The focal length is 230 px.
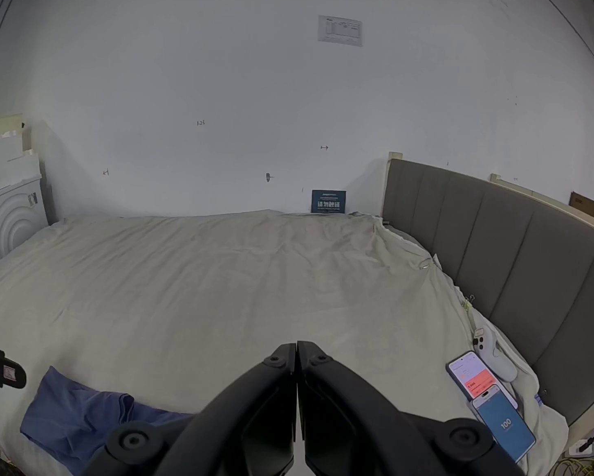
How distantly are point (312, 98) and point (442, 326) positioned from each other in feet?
3.468

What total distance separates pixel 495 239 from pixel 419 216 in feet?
1.175

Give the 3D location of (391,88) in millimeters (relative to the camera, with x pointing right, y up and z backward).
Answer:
(473, 762, -962)

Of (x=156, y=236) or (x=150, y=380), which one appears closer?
(x=150, y=380)

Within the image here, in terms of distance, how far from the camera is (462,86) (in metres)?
0.930

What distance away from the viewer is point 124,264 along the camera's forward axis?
0.609 m

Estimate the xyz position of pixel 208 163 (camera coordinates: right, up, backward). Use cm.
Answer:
(-44.3, 37.4, -107.6)

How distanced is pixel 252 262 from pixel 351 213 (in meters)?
0.664

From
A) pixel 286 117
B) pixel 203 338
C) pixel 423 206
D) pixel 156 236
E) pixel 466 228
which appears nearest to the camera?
pixel 203 338

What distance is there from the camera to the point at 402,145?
3.553 feet

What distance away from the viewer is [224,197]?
3.756 feet

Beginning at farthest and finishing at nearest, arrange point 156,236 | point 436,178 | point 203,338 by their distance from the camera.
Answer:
point 156,236
point 436,178
point 203,338

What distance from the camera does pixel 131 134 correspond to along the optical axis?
97.1cm

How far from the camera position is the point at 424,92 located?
3.157ft

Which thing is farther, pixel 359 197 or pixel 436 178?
pixel 359 197

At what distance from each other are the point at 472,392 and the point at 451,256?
15.40 inches

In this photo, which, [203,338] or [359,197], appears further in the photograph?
[359,197]

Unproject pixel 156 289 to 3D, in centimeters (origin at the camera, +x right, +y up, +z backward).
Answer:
(-36.0, -12.9, -51.7)

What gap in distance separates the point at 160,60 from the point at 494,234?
5.014ft

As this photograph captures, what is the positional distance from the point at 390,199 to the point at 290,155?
1.708 feet

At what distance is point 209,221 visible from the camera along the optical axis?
39.63 inches

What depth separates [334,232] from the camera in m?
0.881

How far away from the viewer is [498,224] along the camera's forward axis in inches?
15.23
